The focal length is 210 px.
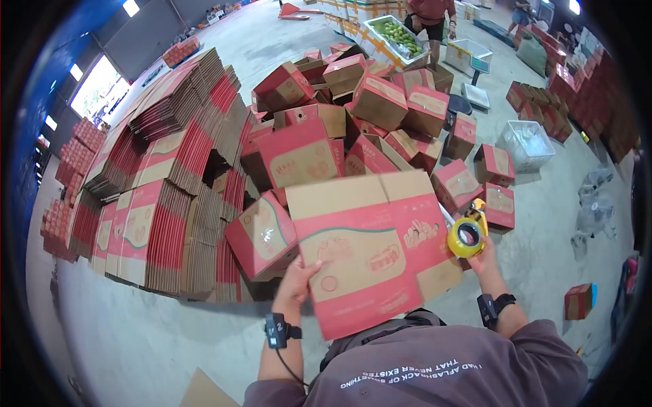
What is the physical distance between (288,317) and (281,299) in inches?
1.59

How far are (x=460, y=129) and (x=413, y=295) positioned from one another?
4.471 feet

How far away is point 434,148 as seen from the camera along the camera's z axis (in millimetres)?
1192

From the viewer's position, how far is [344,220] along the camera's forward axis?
0.49 metres

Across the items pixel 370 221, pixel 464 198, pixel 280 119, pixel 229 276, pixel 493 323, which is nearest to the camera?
pixel 493 323

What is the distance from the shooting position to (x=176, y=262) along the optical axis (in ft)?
1.90

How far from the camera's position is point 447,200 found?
1200 millimetres

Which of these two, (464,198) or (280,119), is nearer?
(280,119)

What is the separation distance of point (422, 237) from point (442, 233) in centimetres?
7.8

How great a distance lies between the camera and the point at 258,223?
81.6 centimetres

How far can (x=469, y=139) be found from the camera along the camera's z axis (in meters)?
1.24

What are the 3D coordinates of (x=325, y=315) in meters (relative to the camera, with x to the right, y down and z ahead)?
(-0.008, 0.235, 0.398)

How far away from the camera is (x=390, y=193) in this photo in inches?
21.54

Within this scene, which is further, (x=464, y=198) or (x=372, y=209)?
(x=464, y=198)

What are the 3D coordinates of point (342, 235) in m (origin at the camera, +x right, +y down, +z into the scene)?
(0.029, 0.070, 0.477)

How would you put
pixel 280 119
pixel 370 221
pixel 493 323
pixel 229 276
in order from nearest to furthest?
pixel 493 323
pixel 370 221
pixel 229 276
pixel 280 119

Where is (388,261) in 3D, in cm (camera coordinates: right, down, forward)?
(13.9, 13.4, 46.7)

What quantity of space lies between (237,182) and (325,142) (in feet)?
1.83

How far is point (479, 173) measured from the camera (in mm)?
1351

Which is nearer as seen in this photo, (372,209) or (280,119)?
(372,209)

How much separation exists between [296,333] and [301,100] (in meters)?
1.21

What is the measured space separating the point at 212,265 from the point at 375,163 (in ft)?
2.71

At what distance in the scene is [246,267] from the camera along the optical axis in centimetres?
77.0
